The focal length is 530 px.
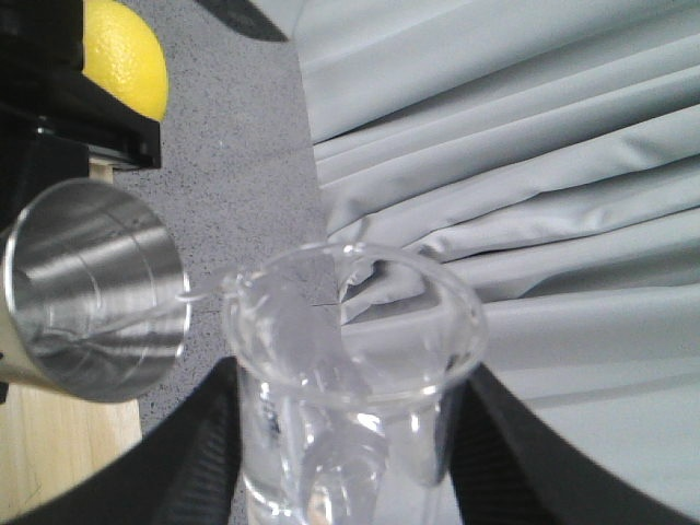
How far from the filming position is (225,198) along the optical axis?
0.481m

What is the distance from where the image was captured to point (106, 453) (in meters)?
0.297

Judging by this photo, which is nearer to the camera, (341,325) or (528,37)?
(341,325)

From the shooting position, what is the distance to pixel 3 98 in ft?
0.455

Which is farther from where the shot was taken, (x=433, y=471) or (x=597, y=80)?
(x=597, y=80)

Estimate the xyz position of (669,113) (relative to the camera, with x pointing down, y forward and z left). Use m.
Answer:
(-0.132, 0.517, -0.302)

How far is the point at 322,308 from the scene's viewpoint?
11.3 centimetres

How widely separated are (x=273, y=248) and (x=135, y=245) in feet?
1.363

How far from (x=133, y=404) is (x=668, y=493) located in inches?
19.45

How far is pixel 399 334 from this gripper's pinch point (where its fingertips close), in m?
0.026

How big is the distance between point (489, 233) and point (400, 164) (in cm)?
13.1

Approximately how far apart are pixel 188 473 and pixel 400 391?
5.2 cm

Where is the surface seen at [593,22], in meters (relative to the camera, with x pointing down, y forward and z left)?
(-0.240, 0.568, -0.251)

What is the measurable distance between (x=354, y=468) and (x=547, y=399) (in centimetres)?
55.5

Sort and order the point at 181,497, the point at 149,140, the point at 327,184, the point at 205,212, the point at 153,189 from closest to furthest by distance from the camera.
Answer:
the point at 181,497 < the point at 149,140 < the point at 153,189 < the point at 205,212 < the point at 327,184

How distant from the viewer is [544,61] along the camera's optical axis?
60.1cm

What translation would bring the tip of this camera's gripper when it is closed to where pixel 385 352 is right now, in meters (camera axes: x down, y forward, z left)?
(-0.008, 0.008, -0.007)

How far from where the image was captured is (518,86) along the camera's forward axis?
593 millimetres

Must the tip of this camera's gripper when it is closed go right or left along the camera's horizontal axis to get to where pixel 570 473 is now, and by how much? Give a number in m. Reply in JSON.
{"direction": "right", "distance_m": 0.029}

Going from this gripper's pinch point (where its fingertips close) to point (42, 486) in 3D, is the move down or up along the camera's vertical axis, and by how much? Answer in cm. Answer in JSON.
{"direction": "down", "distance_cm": 8.2}

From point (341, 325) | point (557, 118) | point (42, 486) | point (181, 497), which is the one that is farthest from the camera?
point (557, 118)

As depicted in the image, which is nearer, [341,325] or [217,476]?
[217,476]

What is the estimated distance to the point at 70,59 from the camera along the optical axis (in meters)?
0.141

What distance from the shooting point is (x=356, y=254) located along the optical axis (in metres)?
0.138

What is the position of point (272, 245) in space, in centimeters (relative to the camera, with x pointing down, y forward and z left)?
(-0.5, 54.0, 8.2)

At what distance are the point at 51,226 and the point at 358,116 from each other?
22.71 inches

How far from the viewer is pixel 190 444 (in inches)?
3.14
